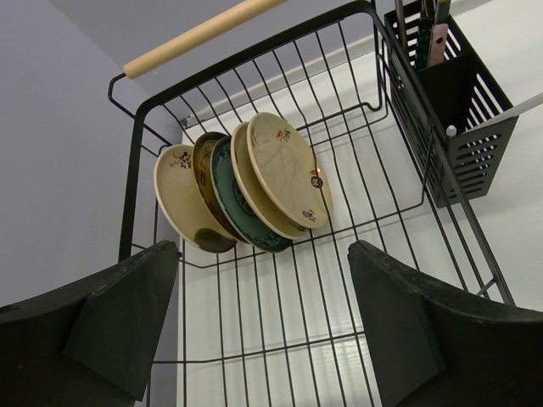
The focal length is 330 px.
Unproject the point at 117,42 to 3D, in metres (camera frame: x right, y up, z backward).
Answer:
(-0.242, 0.256, -0.508)

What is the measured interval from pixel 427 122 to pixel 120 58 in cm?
49.0

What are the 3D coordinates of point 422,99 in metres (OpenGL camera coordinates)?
(0.116, 0.085, -0.258)

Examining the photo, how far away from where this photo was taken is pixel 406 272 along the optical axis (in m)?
0.099

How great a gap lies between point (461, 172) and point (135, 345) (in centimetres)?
27.7

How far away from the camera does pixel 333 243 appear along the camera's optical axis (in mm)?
410

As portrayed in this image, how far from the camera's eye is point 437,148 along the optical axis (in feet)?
0.838

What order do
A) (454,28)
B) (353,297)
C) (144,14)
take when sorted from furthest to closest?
(144,14) > (353,297) > (454,28)

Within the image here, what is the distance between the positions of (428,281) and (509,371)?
0.132ft

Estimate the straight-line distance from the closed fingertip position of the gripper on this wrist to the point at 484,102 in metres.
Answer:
0.229

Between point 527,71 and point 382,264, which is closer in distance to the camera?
point 382,264

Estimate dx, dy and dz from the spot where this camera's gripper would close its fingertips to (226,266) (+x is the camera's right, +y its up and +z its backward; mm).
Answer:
(-60, -64, -306)

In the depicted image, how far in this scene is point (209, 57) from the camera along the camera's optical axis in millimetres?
549

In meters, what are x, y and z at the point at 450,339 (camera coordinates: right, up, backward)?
(0.035, -0.026, -0.064)

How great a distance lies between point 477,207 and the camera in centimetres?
36.1

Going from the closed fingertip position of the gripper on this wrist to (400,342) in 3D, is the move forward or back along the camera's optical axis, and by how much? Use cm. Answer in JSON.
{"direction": "back", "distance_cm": 5.8}

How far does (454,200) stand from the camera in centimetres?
32.2

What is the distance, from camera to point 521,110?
0.211 metres

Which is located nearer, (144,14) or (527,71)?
(527,71)

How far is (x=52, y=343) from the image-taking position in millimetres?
69

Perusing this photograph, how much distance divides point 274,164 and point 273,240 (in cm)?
9.0

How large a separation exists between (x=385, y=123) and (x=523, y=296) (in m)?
0.256

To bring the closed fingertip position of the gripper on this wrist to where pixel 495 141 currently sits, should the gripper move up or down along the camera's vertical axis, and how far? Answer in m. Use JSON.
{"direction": "up", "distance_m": 0.066}

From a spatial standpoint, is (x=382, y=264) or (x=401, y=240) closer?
(x=382, y=264)

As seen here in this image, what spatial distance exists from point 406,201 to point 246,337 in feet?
0.835

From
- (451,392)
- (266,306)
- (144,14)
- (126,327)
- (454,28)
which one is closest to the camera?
(451,392)

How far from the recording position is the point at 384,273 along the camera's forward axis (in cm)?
10.3
